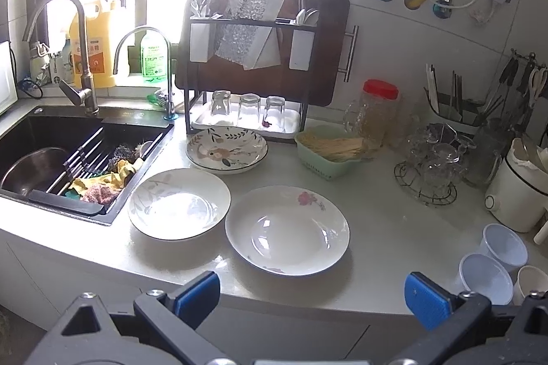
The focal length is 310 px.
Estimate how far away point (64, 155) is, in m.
0.79
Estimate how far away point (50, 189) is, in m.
0.54
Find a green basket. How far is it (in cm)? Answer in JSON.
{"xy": [329, 150], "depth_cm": 66.1}
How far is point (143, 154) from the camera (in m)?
0.67
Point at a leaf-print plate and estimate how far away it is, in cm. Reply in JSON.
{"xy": [179, 202], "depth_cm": 55.4}
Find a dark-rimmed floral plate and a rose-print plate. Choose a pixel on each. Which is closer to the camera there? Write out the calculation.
Dark-rimmed floral plate: pixel (227, 149), depth ≈ 70.2 cm
Rose-print plate: pixel (286, 229), depth ≈ 54.4 cm
Depths: 54.4 < 70.2
Answer: rose-print plate
